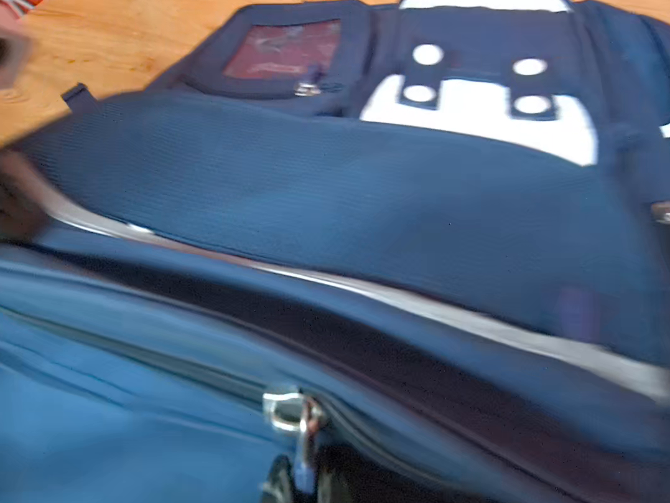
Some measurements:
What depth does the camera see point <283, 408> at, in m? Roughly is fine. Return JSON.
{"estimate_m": 0.10}
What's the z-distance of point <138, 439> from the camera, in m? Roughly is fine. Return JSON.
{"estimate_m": 0.11}
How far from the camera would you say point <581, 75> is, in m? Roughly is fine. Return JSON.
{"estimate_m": 0.27}
